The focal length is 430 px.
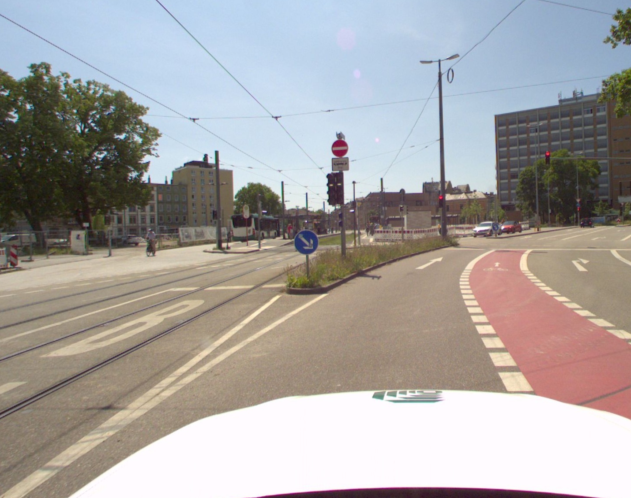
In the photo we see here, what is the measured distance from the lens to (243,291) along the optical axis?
1113 centimetres

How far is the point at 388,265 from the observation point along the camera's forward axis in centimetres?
1571

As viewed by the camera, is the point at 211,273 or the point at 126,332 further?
the point at 211,273

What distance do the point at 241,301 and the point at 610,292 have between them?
26.1ft

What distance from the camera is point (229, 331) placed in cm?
685

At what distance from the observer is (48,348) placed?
257 inches

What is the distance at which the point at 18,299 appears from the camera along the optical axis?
12467 millimetres

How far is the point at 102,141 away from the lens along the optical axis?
199 feet

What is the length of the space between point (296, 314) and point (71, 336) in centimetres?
328

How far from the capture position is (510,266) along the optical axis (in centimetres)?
1404

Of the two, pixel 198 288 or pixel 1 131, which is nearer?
pixel 198 288

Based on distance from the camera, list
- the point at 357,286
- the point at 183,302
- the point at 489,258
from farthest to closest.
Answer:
the point at 489,258 > the point at 357,286 > the point at 183,302

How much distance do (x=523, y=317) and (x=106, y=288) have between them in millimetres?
11485

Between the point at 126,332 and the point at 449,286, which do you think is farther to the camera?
the point at 449,286

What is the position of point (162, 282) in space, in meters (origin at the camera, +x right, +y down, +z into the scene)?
(-4.46, 0.98, 14.42)

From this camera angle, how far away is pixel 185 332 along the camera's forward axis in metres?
6.90

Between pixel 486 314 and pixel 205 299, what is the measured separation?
610cm

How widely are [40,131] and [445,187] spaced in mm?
44166

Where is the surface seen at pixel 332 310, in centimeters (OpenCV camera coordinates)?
(39, 109, 797)

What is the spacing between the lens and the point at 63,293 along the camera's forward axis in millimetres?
13250

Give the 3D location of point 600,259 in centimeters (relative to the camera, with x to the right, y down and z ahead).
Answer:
(1150, 47, 1538)

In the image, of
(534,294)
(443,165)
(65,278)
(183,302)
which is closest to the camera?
(534,294)

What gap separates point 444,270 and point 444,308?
6502 millimetres
